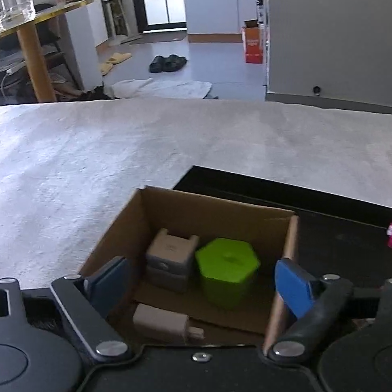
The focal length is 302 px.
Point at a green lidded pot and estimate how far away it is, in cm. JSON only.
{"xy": [228, 277], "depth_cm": 24.1}
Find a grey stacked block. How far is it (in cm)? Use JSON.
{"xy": [171, 259], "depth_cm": 26.5}
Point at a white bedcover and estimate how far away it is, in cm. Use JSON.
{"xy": [72, 158], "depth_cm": 50.9}
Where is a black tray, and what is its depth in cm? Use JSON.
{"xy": [355, 230], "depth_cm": 33.4}
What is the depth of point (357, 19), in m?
1.08
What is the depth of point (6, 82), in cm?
117.3
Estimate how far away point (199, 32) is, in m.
2.43
